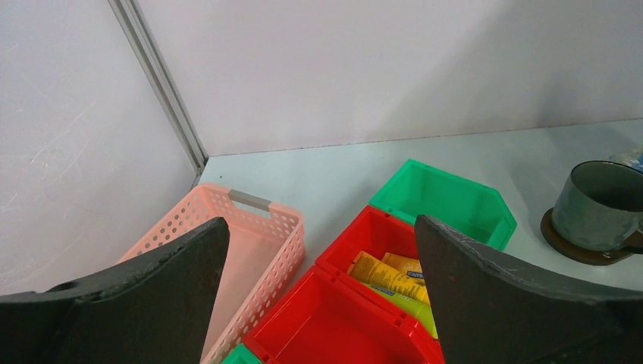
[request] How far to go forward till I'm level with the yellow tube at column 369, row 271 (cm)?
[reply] Estimated 11.6 cm.
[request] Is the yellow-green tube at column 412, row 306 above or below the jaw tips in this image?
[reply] In the image, the yellow-green tube at column 412, row 306 is below the jaw tips.
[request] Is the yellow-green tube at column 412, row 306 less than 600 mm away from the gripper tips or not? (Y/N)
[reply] Y.
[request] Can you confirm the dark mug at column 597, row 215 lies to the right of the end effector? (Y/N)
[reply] Y.
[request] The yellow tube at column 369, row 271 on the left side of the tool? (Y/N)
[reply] N.
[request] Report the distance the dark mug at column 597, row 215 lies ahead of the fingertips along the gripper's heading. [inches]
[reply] About 5.4 in, forward only.
